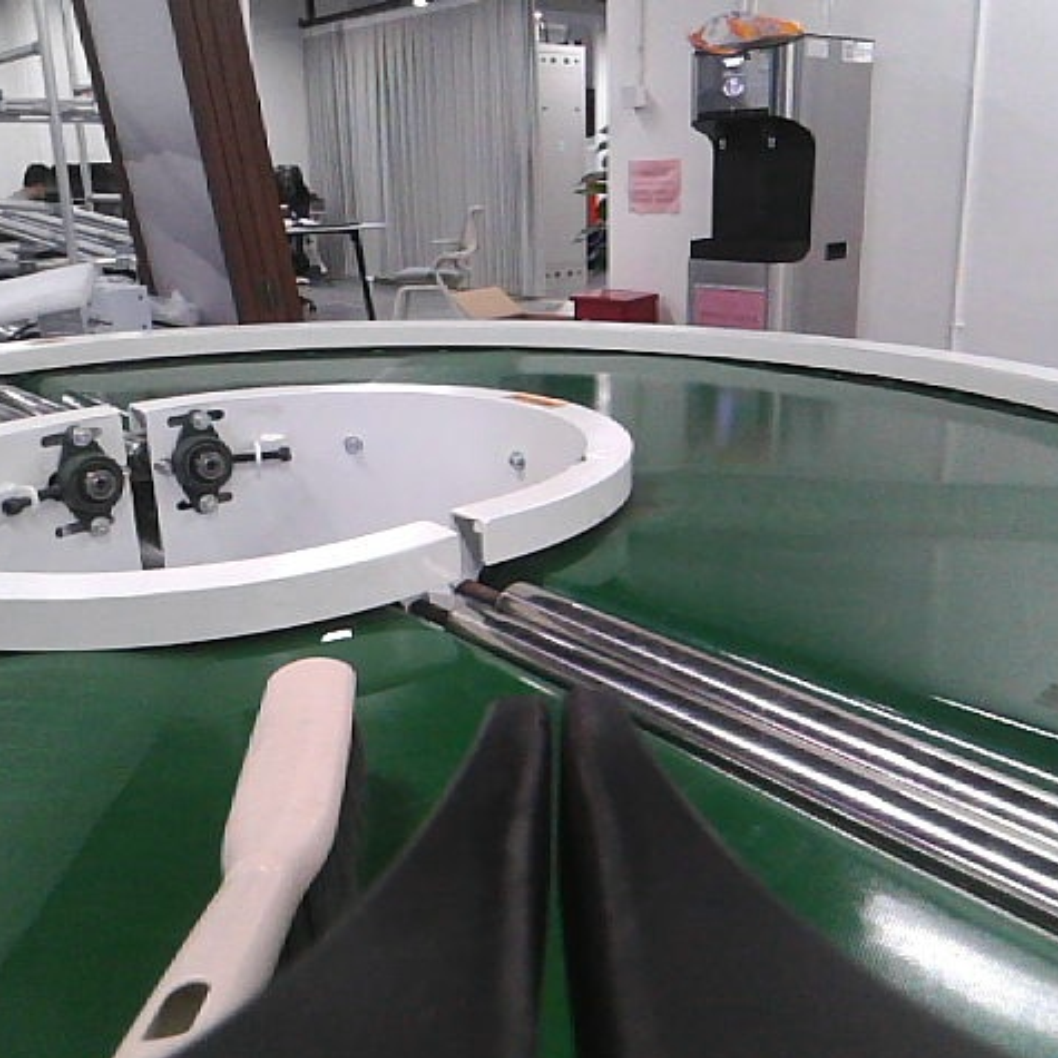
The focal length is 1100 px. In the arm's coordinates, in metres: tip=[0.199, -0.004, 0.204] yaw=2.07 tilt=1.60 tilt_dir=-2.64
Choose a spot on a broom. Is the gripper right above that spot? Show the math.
Broom: pixel (281, 802)
Spot straight below the gripper: below the image
Offset right in the image ≈ -0.088 m
Offset up in the image ≈ 0.212 m
Image right, in the arm's axes = (cos(yaw), sin(yaw)) = (cos(2.07), sin(2.07)) = (-0.479, 0.878)
Image up, in the arm's axes = (-sin(yaw), cos(yaw)) = (-0.878, -0.479)
Move = offset right · image right + offset up · image up = -0.088 · (-0.479, 0.878) + 0.212 · (-0.878, -0.479) = (-0.144, -0.179) m
Target = tip + move = (0.199, -0.004) + (-0.144, -0.179) = (0.055, -0.183) m
Length of the move = √((-0.144)² + (-0.179)²) = 0.230 m
Lined up (within 0.02 m)? 0.230 ≥ 0.02, so no
